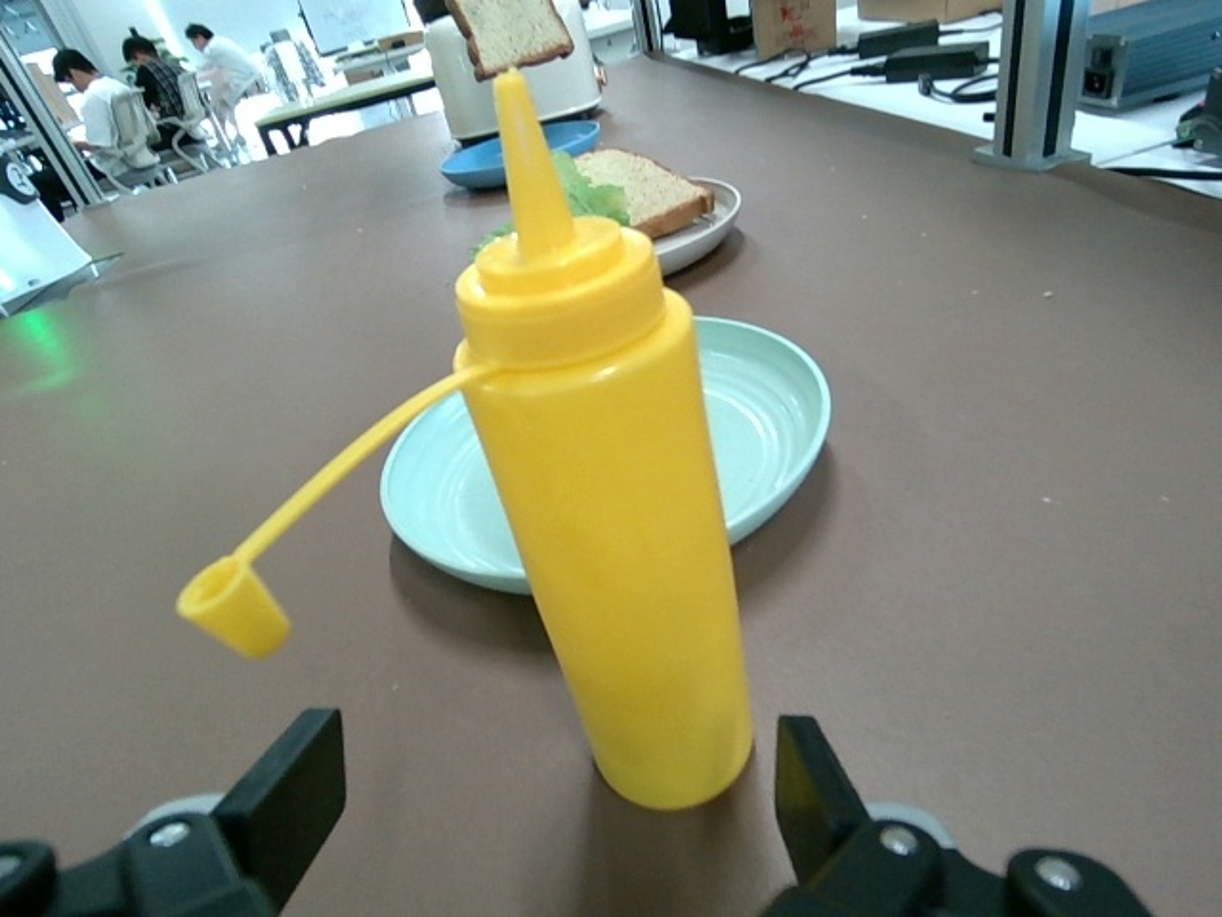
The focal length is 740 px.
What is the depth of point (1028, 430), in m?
0.302
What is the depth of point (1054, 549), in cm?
24.8
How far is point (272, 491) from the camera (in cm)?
38.9
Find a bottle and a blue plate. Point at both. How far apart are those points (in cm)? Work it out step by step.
Bottle: at (592, 425), depth ≈ 12.8 cm
Blue plate: at (478, 167), depth ≈ 87.9 cm
Gap in the image plane ≈ 38.1 cm
Depth gap = 87.9 − 12.8 = 75.1 cm
Distance = √(gap in the image plane² + depth gap²) = √(38.1² + 75.1²) = 84.2 cm
